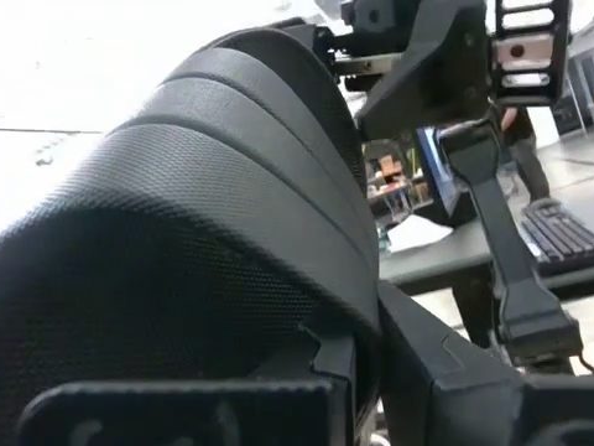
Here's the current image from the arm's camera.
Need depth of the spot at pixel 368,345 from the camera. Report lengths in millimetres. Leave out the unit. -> 78
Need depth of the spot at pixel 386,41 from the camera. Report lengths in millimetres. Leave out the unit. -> 222
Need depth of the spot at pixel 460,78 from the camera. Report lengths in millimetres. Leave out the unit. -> 179
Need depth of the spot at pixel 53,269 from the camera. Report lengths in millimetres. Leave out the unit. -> 75
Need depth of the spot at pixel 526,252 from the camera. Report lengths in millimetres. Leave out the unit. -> 487
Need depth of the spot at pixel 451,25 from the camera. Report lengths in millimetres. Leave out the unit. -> 170
